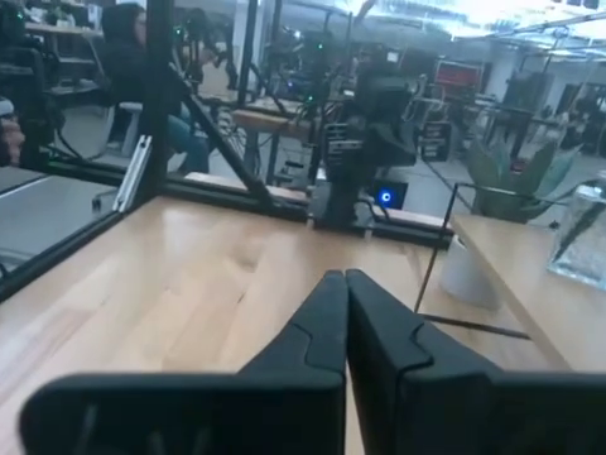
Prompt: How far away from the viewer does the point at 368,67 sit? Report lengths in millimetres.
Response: Its depth is about 572 millimetres.

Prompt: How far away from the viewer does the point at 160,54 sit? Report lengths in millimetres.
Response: Its depth is about 663 millimetres.

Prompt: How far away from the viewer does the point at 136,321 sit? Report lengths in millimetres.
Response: Its depth is about 418 millimetres.

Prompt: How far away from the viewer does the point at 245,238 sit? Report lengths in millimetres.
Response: Its depth is about 645 millimetres.

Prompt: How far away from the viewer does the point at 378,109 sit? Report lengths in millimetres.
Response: Its depth is about 566 millimetres.

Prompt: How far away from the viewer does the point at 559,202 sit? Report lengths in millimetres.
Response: Its depth is about 500 millimetres.

